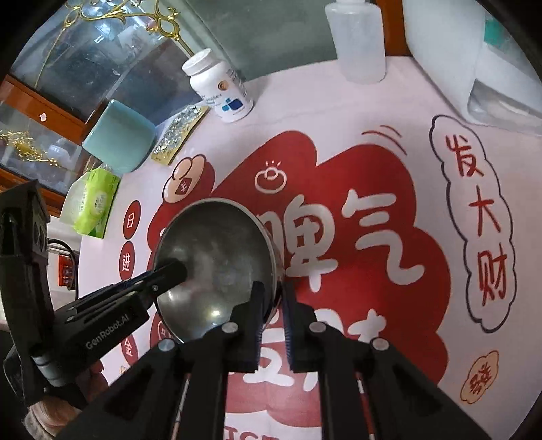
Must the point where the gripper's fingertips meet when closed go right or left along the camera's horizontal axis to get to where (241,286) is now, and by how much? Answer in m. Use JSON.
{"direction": "left", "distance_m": 0.024}

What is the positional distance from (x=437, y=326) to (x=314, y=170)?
0.177 m

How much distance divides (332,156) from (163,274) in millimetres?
180

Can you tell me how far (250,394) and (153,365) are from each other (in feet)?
0.484

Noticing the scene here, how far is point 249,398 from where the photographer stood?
5.97 inches

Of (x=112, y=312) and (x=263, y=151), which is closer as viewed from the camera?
(x=112, y=312)

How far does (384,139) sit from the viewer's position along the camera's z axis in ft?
0.536

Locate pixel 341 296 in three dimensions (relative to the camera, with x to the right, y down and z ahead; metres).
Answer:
(0.054, 0.049, 0.150)

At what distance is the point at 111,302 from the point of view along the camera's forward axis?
3.72 inches

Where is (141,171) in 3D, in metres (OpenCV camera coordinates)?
(-0.232, -0.109, 0.302)

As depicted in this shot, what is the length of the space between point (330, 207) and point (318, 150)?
61 millimetres

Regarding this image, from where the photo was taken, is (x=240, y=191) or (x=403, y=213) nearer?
(x=403, y=213)

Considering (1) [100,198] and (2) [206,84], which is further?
(1) [100,198]

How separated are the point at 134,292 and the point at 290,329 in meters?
0.098

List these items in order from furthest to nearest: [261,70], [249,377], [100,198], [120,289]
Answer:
[100,198]
[261,70]
[249,377]
[120,289]

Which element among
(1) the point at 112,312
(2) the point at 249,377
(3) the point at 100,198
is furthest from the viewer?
(3) the point at 100,198

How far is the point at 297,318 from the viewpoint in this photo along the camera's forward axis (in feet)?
0.286

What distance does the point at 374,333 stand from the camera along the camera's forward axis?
0.435 ft

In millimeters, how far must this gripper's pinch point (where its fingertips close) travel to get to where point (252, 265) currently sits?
26

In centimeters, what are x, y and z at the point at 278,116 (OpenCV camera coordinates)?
(0.8, -13.6, 21.5)

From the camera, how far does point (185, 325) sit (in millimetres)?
146

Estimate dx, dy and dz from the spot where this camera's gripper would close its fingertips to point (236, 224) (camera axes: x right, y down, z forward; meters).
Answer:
(-0.026, -0.042, 0.014)

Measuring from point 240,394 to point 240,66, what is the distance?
45.2cm

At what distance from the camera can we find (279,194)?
0.623 feet

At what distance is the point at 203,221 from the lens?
151 mm

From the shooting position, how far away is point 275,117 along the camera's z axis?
8.53 inches

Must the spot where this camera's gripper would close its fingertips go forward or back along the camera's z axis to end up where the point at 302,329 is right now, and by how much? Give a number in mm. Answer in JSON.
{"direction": "back", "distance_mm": 49}
